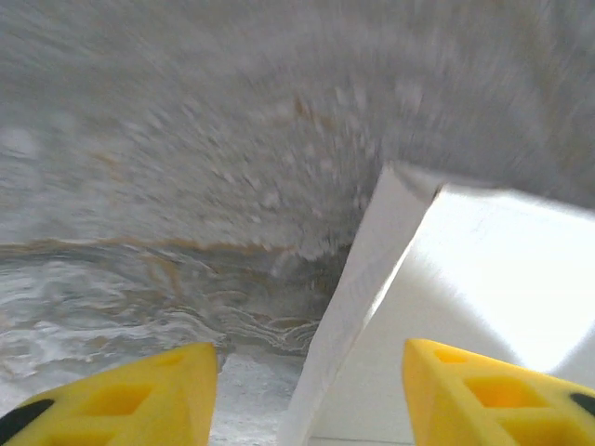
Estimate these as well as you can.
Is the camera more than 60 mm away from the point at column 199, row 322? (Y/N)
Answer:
Y
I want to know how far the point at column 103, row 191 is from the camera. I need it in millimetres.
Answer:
It's roughly 124 mm from the lens.
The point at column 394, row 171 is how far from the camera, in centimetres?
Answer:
Maybe 12.1 cm.
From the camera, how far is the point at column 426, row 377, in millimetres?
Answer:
Looks like 76 mm.
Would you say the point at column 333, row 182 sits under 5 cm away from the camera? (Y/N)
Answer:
N
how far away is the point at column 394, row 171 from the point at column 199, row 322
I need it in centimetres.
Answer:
9.8 cm
